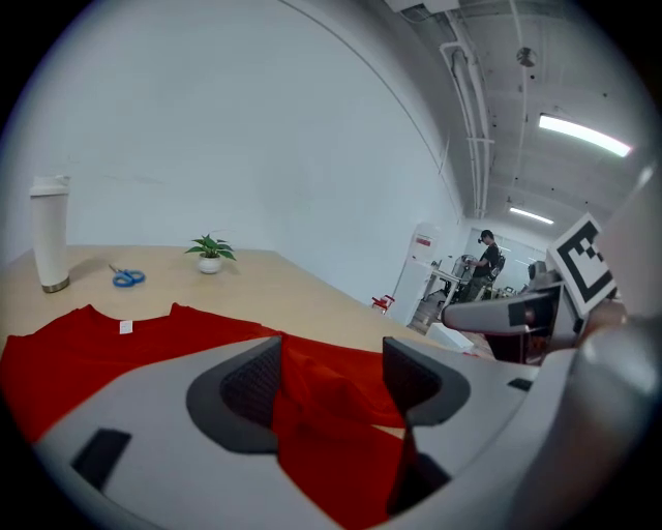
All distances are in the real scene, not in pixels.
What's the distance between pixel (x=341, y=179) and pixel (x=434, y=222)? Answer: It comes to 189 cm.
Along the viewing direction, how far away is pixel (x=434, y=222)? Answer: It's about 205 cm away.
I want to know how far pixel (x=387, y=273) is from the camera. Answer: The camera is 157 cm from pixel (x=387, y=273).
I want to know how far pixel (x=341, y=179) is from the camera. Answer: Around 84 cm.
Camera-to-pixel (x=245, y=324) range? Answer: The depth is 20 cm.
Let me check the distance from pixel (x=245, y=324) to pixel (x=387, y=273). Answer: roughly 152 cm
